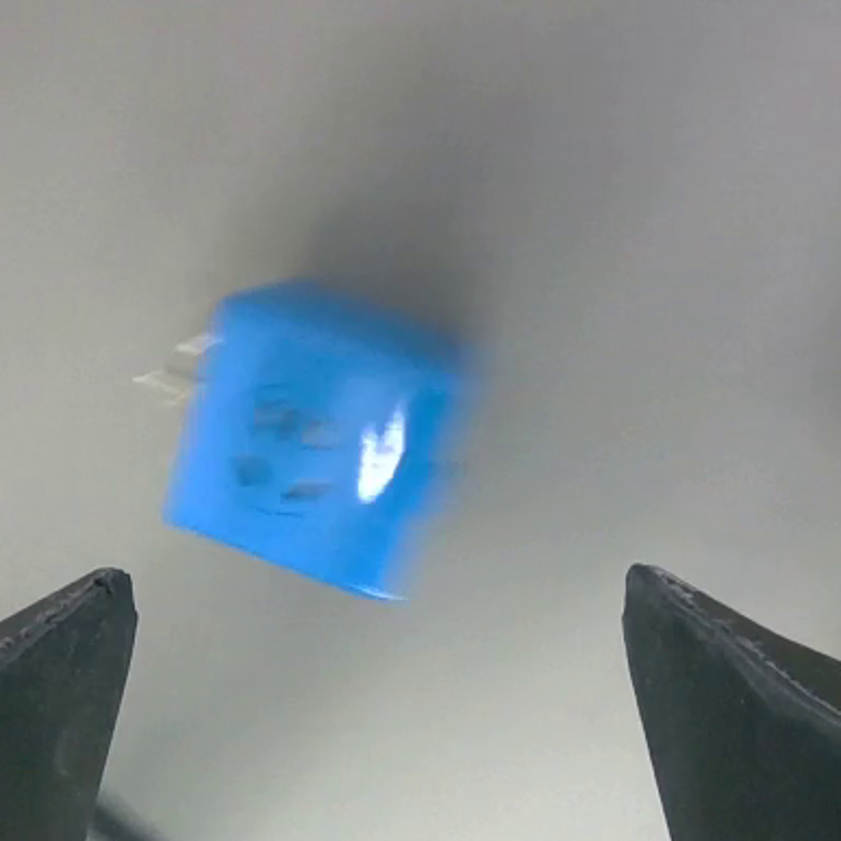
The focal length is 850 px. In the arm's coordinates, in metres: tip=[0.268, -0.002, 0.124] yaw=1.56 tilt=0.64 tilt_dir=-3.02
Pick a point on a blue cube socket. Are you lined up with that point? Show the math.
Blue cube socket: at (331, 400)
Where the gripper would land if it went straight down: (403, 498)
Offset right in the image ~ -0.016 m
Offset up in the image ~ 0.024 m
Image right, in the arm's axes = (cos(yaw), sin(yaw)) = (cos(1.56), sin(1.56)) = (0.011, 1.000)
Image up, in the arm's axes = (-sin(yaw), cos(yaw)) = (-1.000, 0.011)
Move = offset right * image right + offset up * image up = -0.016 * (0.011, 1.000) + 0.024 * (-1.000, 0.011) = (-0.024, -0.016) m
Target = tip + move = (0.268, -0.002) + (-0.024, -0.016) = (0.244, -0.018) m
Length of the move = sqrt((-0.024)**2 + (-0.016)**2) = 0.029 m
Lined up (within 0.02 m)? 0.029 >= 0.02, so no
